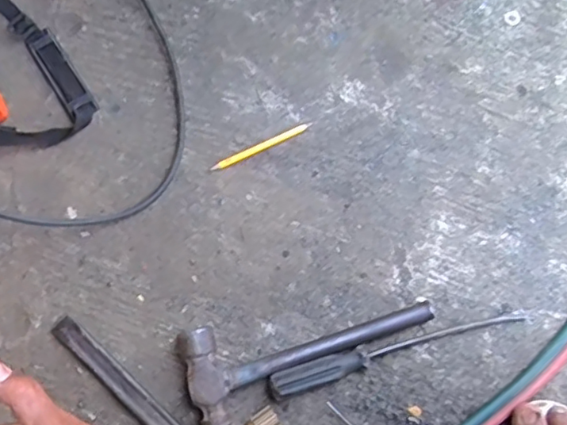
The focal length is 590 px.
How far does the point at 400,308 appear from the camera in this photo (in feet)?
2.112

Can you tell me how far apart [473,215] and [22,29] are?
58.1cm

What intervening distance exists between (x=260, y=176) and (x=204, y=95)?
4.79 inches

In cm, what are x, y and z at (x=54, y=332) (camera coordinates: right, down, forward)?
(-24.7, 13.0, 61.6)

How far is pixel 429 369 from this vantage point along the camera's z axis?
624 millimetres

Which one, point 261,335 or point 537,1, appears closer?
point 261,335

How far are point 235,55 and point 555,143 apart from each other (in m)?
0.396

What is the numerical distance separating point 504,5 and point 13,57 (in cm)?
61.1

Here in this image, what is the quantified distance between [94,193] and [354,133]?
1.019 feet

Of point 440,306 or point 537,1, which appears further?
point 537,1

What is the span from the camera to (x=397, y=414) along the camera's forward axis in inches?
23.93

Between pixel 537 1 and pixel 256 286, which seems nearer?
pixel 256 286

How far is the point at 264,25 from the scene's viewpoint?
73.5 cm

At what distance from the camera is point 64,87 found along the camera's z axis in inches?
27.74

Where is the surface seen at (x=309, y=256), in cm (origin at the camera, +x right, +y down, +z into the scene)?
(2.9, 5.0, 65.6)

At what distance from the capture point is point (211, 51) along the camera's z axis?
0.719 m

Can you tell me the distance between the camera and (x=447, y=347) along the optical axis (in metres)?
0.630

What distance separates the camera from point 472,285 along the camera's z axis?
0.651 metres

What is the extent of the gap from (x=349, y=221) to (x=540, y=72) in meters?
0.304

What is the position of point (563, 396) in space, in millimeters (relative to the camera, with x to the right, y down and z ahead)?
(298, 197, 623)

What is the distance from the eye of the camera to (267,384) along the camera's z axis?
0.602 metres
